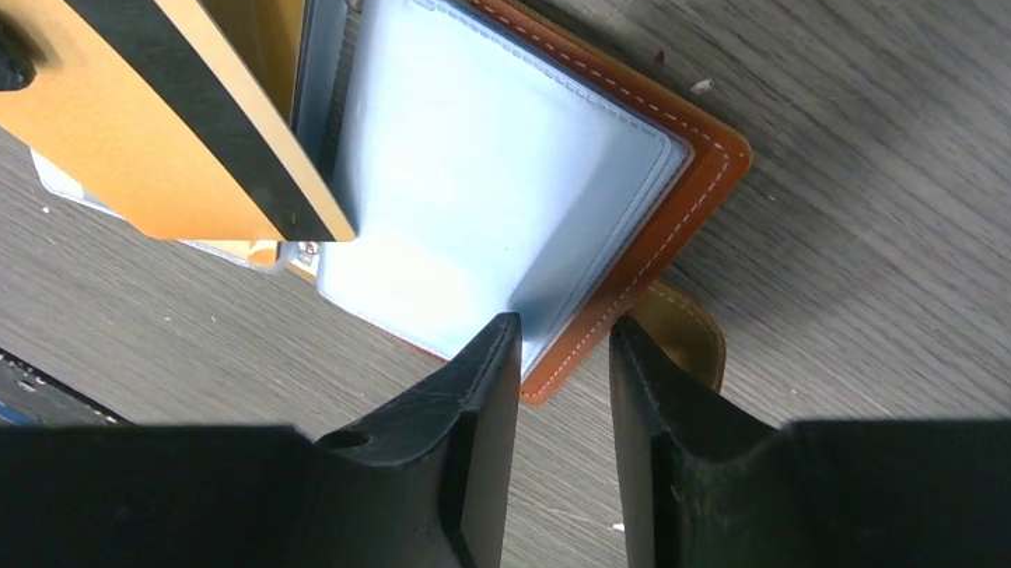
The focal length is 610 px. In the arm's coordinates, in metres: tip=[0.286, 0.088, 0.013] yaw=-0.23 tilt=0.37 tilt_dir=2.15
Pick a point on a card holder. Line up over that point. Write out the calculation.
Card holder: pixel (695, 197)
Going straight down, the gripper lands at: (561, 327)
Error right in the image ≈ 0.028 m
Error up in the image ≈ 0.043 m
Image right, in the arm's axes = (cos(yaw), sin(yaw)) = (cos(-0.23), sin(-0.23)) = (0.974, -0.228)
Image up, in the arm's axes = (-sin(yaw), cos(yaw)) = (0.228, 0.974)
Move = error right × image right + error up × image up = 0.028 × (0.974, -0.228) + 0.043 × (0.228, 0.974) = (0.037, 0.035) m
Target = tip + move = (0.286, 0.088) + (0.037, 0.035) = (0.323, 0.123) m
Length of the move = √(0.037² + 0.035²) = 0.051 m
Lined up before the move (within 0.02 m)? 0.051 ≥ 0.02, so no
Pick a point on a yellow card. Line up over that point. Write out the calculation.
Yellow card: pixel (143, 93)
Going straight down, the gripper lands at: (561, 327)
Error right in the image ≈ -0.066 m
Error up in the image ≈ 0.064 m
Image right, in the arm's axes = (cos(yaw), sin(yaw)) = (cos(-0.23), sin(-0.23)) = (0.974, -0.228)
Image up, in the arm's axes = (-sin(yaw), cos(yaw)) = (0.228, 0.974)
Move = error right × image right + error up × image up = -0.066 × (0.974, -0.228) + 0.064 × (0.228, 0.974) = (-0.050, 0.077) m
Target = tip + move = (0.286, 0.088) + (-0.050, 0.077) = (0.236, 0.165) m
Length of the move = √((-0.050)² + 0.077²) = 0.092 m
Lined up before the move (within 0.02 m)? 0.092 ≥ 0.02, so no
